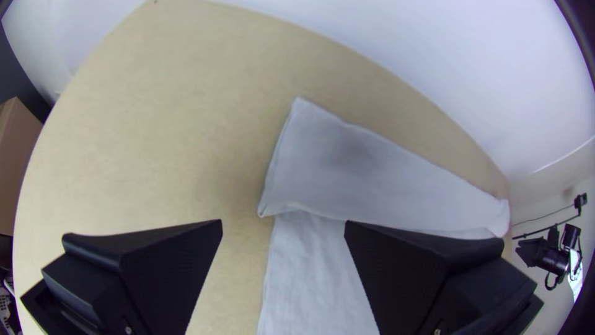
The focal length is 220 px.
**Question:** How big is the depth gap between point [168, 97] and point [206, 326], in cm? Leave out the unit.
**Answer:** 5.0

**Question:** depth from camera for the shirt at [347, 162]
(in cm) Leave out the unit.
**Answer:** 22.1

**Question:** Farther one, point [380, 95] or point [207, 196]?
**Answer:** point [380, 95]

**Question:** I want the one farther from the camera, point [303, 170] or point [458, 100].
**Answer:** point [458, 100]

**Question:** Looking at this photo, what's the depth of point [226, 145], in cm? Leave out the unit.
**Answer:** 18.6

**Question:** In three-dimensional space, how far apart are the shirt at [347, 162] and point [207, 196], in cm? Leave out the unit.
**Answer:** 14.4

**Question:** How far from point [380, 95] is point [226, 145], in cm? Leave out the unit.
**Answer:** 23.7

